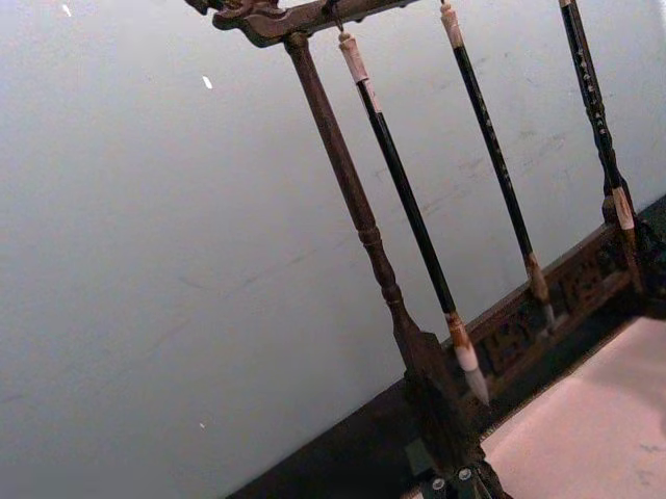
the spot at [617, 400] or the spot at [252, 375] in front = the spot at [617, 400]
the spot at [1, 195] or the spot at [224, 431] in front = the spot at [1, 195]
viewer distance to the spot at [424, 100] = 40.4 cm
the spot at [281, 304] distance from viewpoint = 39.0 cm
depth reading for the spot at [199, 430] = 38.5 cm
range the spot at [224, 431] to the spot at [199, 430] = 2.3 cm
